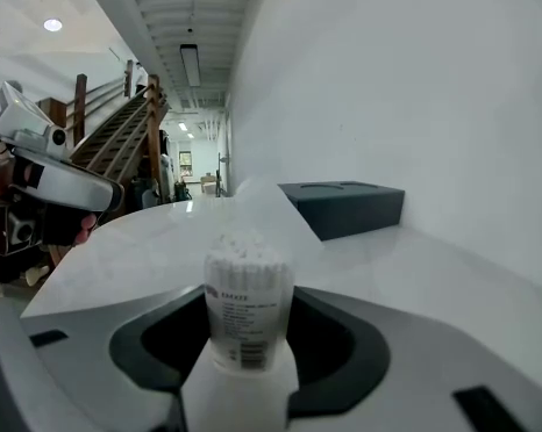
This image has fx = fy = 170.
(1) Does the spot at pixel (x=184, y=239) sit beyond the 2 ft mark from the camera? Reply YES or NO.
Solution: NO
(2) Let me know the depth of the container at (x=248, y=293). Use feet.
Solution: 0.3 ft
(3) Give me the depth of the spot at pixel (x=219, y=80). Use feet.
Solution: 8.5 ft
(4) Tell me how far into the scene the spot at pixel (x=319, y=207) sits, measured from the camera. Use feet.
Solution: 0.8 ft
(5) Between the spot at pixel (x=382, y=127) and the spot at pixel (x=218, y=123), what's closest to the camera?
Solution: the spot at pixel (x=382, y=127)
